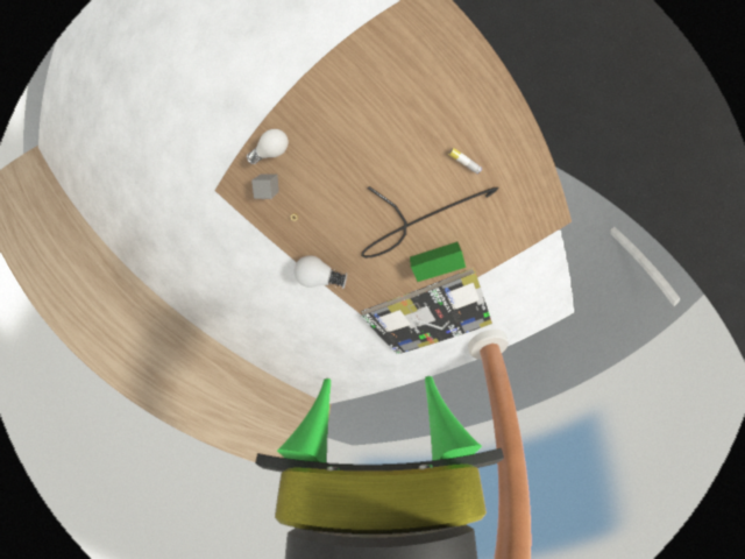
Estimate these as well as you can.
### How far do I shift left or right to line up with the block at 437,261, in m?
0.086 metres right

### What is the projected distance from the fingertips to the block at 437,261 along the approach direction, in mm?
215 millimetres

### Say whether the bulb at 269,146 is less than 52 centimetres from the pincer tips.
Yes

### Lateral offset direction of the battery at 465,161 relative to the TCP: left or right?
Right

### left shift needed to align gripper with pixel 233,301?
Yes

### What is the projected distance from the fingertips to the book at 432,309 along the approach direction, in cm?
24.0 centimetres

